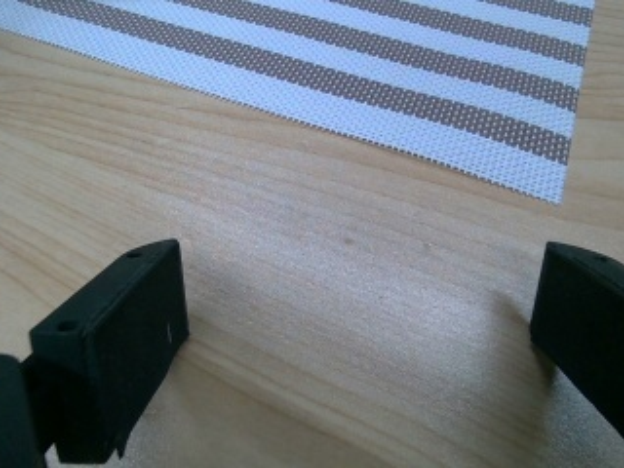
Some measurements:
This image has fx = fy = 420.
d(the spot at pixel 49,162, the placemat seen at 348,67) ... 10 cm
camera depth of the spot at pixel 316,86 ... 14 cm
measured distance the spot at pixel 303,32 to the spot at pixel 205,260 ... 9 cm
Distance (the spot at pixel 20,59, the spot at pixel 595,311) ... 19 cm
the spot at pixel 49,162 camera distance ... 13 cm
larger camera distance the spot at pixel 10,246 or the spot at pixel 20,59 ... the spot at pixel 20,59
